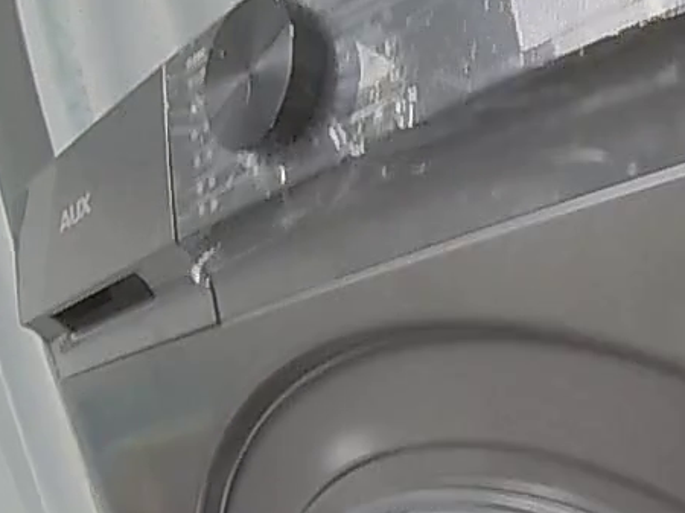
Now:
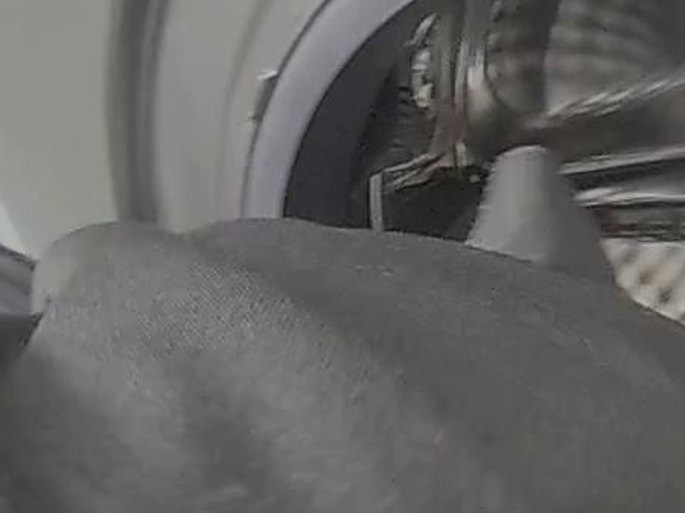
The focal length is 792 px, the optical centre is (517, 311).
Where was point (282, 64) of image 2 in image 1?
out of view
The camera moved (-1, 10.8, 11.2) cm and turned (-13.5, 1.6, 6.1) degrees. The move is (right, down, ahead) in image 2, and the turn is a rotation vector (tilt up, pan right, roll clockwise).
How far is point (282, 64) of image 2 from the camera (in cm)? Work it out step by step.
In image 1: out of view, so can't triangulate
Estimated depth ≈ 23.7 cm
